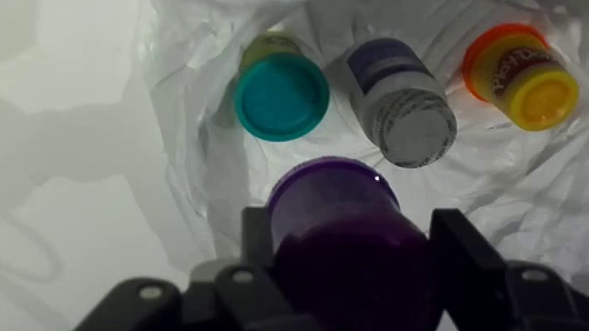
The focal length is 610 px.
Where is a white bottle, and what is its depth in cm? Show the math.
Position in the image: (407, 119)
Endpoints: (359, 121), (438, 82)
Size in pixels = sqrt((438 - 359)**2 + (121 - 82)**2) = 88 px
True size ~ 4.4 cm
Distance = focal length * true size / size in pixels = 610 * 4.4 / 88 = 30.5 cm
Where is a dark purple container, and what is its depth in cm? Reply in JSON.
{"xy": [352, 263], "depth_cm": 14.7}
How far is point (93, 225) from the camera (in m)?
0.43
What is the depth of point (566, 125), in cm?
39.2
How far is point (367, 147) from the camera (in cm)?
39.9
